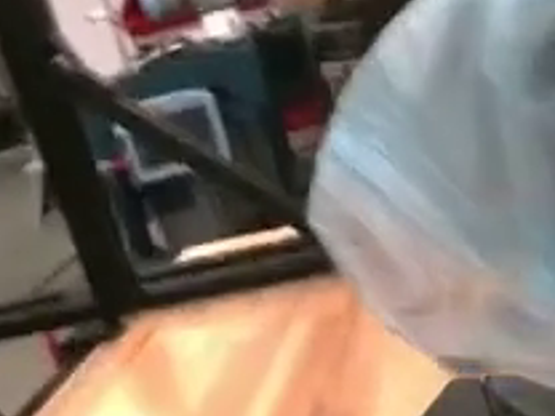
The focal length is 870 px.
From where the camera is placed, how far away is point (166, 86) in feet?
8.809

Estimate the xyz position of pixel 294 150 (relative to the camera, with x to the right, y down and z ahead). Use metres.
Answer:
(0.065, -0.181, 2.828)

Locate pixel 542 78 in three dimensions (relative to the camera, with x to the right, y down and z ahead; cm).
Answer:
(4.6, -2.3, 14.7)

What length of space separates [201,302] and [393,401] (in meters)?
0.322

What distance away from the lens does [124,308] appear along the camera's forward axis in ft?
2.724

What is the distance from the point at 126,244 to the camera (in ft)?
2.723

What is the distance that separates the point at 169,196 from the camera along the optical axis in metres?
2.930

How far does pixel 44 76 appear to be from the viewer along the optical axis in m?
0.779

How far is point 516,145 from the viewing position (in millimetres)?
153

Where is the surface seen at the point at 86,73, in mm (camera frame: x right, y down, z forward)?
(-160, -114, 781)

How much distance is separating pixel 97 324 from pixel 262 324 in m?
0.191

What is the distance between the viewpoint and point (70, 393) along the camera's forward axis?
68.2cm

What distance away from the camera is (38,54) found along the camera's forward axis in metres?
0.775

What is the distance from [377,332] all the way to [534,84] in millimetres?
484

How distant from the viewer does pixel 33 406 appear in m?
0.677
